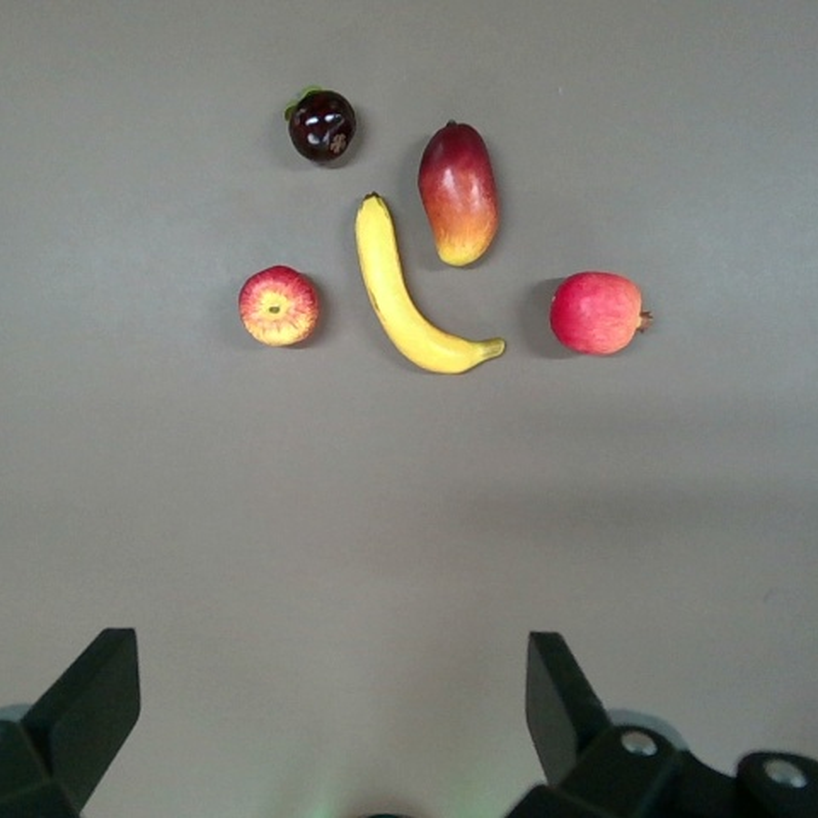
Query: how wide is the red fruit at pixel (597, 314), more than 10 centimeters? (yes/no)
Result: no
